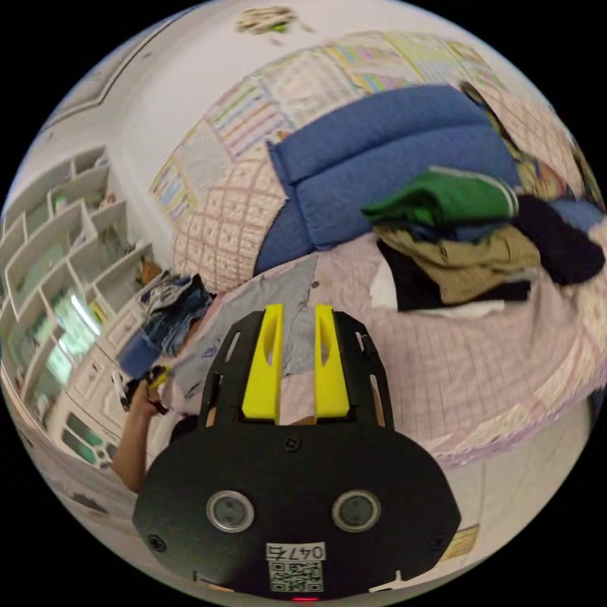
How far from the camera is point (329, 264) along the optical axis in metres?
0.620

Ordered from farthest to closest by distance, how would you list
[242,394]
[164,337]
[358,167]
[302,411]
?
[164,337] > [358,167] > [302,411] > [242,394]

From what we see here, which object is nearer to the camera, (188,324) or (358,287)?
(358,287)

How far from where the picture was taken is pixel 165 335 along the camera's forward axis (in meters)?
0.760

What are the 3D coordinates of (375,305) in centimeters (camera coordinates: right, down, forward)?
(14.0, -0.9, 35.2)

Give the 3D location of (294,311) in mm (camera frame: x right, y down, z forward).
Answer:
(-36, 5, 489)

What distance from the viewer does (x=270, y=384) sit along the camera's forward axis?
0.229 ft

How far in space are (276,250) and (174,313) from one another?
641 mm

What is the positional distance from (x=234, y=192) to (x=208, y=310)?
25.14 inches

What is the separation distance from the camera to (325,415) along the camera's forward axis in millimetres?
60

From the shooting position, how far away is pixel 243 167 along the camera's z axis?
658 mm

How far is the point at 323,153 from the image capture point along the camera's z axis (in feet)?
1.805

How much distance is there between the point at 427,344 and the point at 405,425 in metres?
0.129

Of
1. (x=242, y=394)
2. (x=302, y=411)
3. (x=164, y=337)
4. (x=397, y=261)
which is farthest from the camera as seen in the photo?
(x=164, y=337)

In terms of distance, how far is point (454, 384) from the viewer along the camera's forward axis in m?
0.186

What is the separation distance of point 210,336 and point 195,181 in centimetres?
128.0

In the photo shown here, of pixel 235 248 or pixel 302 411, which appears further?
pixel 235 248

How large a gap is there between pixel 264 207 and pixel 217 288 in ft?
1.774

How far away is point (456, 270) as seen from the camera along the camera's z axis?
0.682ft

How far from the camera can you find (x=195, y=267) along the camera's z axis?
0.977 m

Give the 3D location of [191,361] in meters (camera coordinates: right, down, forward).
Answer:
(-0.433, 0.195, 0.571)

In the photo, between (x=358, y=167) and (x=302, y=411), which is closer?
(x=302, y=411)

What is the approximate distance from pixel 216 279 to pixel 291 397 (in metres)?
0.866
